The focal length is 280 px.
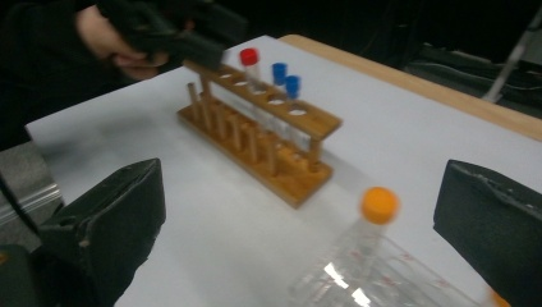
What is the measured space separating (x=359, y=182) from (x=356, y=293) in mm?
172

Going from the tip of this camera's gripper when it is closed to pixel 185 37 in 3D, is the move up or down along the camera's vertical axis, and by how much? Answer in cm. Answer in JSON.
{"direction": "up", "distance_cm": 9.9}

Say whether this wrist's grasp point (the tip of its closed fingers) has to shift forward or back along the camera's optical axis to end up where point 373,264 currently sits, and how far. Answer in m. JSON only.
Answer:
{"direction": "forward", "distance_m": 0.074}

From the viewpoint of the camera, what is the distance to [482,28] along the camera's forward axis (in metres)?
1.793

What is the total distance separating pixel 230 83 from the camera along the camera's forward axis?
13.30 inches

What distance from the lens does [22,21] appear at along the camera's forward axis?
0.876ft

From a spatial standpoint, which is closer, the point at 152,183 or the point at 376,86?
the point at 152,183

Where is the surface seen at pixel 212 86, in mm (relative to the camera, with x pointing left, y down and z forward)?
(104, -120, 501)

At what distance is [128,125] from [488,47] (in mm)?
2267

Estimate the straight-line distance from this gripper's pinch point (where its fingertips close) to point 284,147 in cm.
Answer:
24.4

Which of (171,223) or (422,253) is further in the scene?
(171,223)

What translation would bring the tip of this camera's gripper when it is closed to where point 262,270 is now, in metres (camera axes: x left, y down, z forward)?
(0.016, 0.101, 0.142)

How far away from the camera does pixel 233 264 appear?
26.0cm

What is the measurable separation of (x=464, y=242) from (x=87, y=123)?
493 mm

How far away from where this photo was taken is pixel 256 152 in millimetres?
322

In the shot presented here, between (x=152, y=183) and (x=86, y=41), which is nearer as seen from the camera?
(x=152, y=183)

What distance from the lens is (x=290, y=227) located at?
28.7 centimetres

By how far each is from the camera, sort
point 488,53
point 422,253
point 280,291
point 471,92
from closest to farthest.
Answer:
point 280,291 < point 422,253 < point 471,92 < point 488,53

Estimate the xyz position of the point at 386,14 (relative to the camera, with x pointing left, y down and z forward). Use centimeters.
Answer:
(-61.9, -73.8, 147.2)

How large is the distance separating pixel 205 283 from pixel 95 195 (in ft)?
0.696

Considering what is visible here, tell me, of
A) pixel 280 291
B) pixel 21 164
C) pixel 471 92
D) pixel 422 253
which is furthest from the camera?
pixel 471 92

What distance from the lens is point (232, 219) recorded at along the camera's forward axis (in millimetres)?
296

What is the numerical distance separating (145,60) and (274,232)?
8.64 inches

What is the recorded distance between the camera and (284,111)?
0.958 ft

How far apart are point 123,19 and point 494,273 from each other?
27.6cm

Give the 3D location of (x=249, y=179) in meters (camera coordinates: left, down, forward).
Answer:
(0.025, 0.032, 0.336)

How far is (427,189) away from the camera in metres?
0.318
